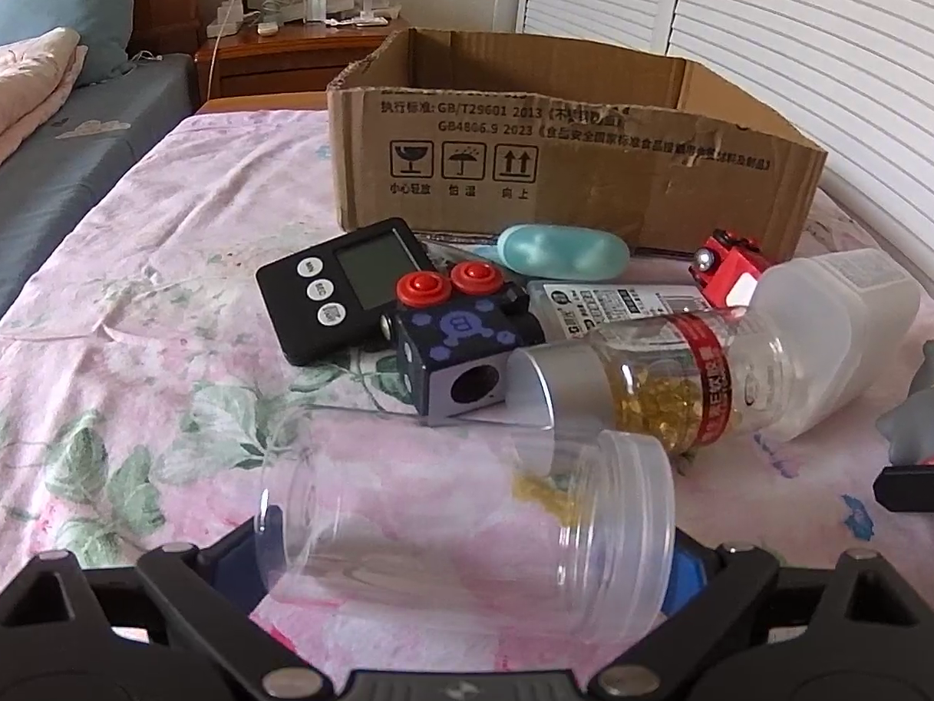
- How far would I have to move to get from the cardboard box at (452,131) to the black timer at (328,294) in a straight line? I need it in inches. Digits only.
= 3.8
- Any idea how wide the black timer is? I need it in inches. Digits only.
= 2.7
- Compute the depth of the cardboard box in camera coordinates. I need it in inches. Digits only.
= 9.6
